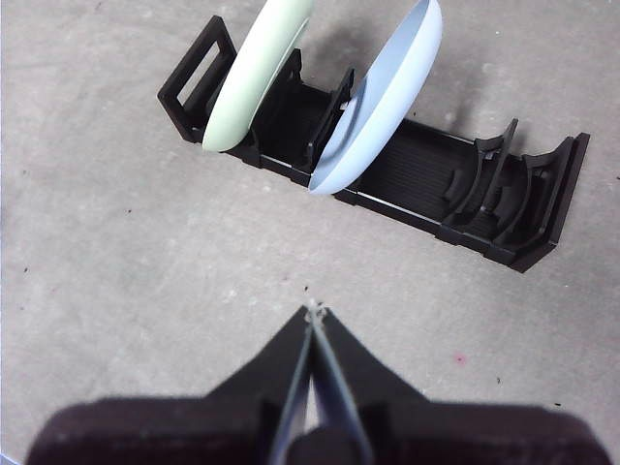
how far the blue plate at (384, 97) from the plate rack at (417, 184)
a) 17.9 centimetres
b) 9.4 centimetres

a

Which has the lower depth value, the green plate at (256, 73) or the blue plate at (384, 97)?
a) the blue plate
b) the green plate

a

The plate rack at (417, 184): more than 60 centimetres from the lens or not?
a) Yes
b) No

b

